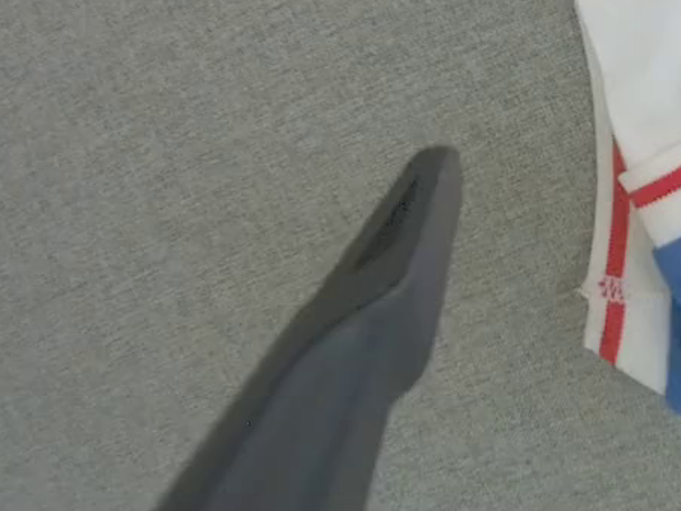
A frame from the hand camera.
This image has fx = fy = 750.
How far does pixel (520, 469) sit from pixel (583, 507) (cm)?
approx. 2.0 centimeters

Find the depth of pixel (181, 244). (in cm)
approx. 23.0 centimeters

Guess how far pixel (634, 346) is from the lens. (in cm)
approx. 18.4 centimeters

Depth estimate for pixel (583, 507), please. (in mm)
approx. 207 millimeters

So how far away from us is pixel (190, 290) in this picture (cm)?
approx. 23.3 centimeters

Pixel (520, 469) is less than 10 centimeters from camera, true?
no

